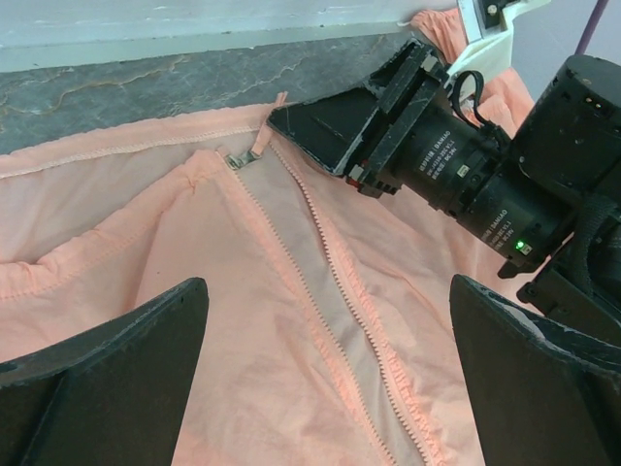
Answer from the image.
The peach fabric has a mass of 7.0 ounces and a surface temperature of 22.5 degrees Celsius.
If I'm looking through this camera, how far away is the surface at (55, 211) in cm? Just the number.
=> 25.1
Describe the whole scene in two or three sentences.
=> A peach-colored piece of fabric with an open zipper is spread out beneath the camera, with a dark, veined strip of surface visible behind it. A black robotic gripper with a small green light reaches in from the right, its tip close to the zipper's pull tab. Two dark, blurry fingers appear at the lower left and lower right edges.
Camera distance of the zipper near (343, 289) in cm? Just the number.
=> 31.8
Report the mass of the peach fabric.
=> 7.0 ounces
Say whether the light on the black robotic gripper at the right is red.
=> No, it is green.
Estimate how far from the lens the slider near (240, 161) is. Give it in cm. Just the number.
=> 31.9
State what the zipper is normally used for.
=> Fastening and unfastening fabric edges
